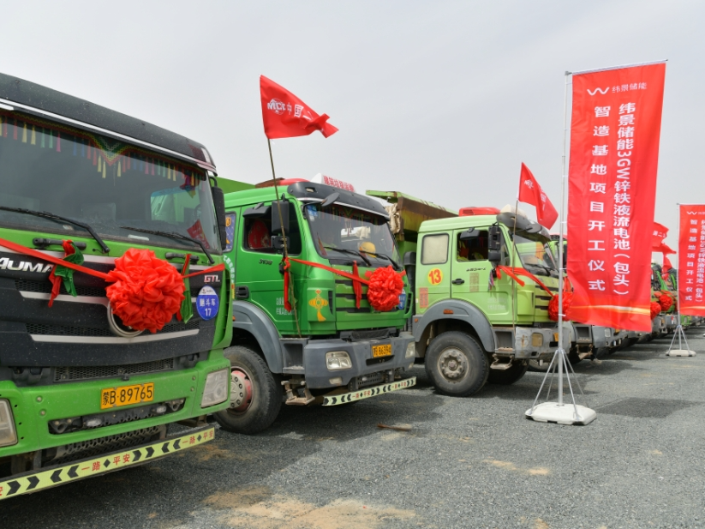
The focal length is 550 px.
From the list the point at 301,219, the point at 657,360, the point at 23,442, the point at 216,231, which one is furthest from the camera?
the point at 657,360

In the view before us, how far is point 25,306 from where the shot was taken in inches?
112

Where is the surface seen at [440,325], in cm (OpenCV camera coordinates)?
(127, 88, 797)

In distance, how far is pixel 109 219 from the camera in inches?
134

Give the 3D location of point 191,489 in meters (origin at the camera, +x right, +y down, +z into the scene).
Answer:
(-1.14, 1.59, 3.93)

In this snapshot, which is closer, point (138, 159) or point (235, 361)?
point (138, 159)

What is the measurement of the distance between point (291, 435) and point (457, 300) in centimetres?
318

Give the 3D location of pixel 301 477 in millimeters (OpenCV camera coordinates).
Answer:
(-391, 1625, 4221)

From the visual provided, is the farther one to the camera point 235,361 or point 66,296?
point 235,361

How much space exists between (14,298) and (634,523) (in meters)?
3.72

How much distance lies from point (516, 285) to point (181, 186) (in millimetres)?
4695

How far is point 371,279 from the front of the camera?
5.68 meters

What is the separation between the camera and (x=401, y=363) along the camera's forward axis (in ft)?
19.6

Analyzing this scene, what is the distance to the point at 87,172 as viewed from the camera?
338cm

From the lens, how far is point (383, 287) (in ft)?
18.6

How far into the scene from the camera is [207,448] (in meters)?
4.96

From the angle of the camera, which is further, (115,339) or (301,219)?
(301,219)

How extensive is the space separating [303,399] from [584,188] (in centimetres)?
379

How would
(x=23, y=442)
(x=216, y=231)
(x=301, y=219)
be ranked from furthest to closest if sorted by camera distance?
(x=301, y=219) → (x=216, y=231) → (x=23, y=442)

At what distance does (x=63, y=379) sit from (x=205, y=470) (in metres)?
1.72

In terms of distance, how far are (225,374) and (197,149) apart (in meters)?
1.72

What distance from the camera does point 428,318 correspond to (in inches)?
308

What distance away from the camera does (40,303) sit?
2.90 m
